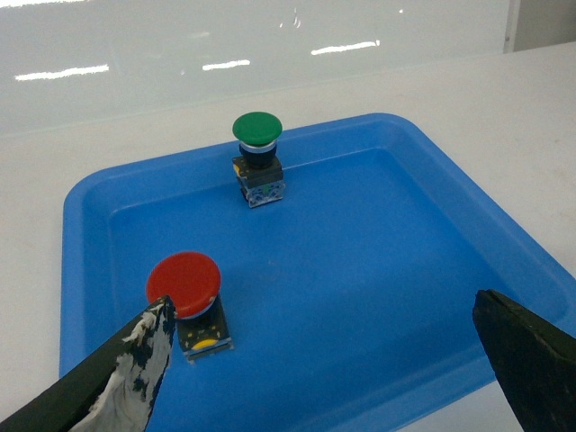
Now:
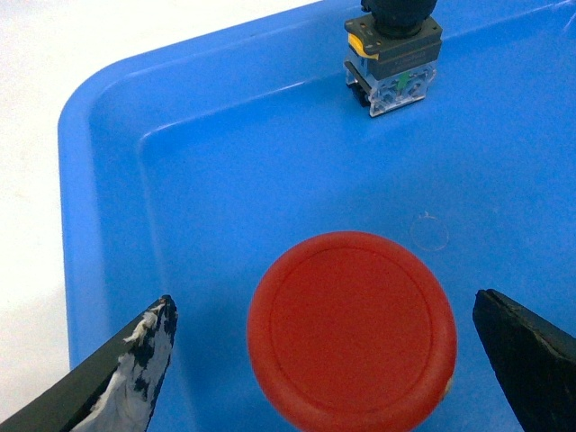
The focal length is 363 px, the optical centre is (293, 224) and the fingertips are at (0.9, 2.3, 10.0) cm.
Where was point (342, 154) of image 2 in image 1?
[230, 228]
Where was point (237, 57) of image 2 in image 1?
[173, 171]
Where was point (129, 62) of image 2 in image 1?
[108, 170]
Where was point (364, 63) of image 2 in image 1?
[243, 179]
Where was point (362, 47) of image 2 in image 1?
[238, 172]
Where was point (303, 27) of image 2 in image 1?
[214, 157]
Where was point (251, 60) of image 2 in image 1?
[182, 173]
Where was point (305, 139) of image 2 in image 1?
[210, 218]
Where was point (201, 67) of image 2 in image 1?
[151, 175]
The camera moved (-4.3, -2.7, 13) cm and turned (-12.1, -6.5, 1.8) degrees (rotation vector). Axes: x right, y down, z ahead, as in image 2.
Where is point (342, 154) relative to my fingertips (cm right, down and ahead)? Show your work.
In image 1: (230, 228)
Lens distortion: small
Corrected for the turn = (230, 228) rotated by (12.1, 6.5, -1.8) degrees = (270, 152)
Parallax in x = 270 − 342 = -72 px
Pixels from centre = 270 − 293 = -23 px
Depth = (focal length × move right − pixels from centre × move ahead) / parallax = (363 × (-4.3) − (-23) × 13) / (-72) = (-1560.9 − (-299)) / (-72) = -1261.9 / (-72) = 17.5 cm
Right of the camera = (x − centre x) × depth / focal length = (342 − 293) × 17.5 / 363 = 2.4 cm
Down from the camera = (y − centre y) × depth / focal length = (154 − 224) × 17.5 / 363 = -3.4 cm
From the fingertips = (right, down, depth) − fingertips = (2.4, -3.4, 17.5) − (0.9, 2.3, 10.0) = (1.5, -5.7, 7.5) cm
If I closed now, would that point be between the fingertips? no
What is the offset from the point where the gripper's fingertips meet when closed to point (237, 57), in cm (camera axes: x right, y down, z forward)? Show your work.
In image 1: (173, 171)
Lens distortion: small
Corrected for the turn = (173, 171) rotated by (12.1, 6.5, -1.8) degrees = (209, 95)
Parallax in y = 95 − 57 = 38 px
Pixels from centre = 95 − 224 = -129 px
Depth = (focal length × move down − pixels from centre × move ahead) / parallax = (363 × (-2.7) − (-129) × 13) / 38 = (-980.1 − (-1677)) / 38 = 696.9 / 38 = 18.3 cm
Right of the camera = (x − centre x) × depth / focal length = (237 − 293) × 18.3 / 363 = -2.8 cm
Down from the camera = (y − centre y) × depth / focal length = (57 − 224) × 18.3 / 363 = -8.4 cm
From the fingertips = (right, down, depth) − fingertips = (-2.8, -8.4, 18.3) − (0.9, 2.3, 10.0) = (-3.7, -10.7, 8.3) cm
If I closed now, would that point be between the fingertips? no
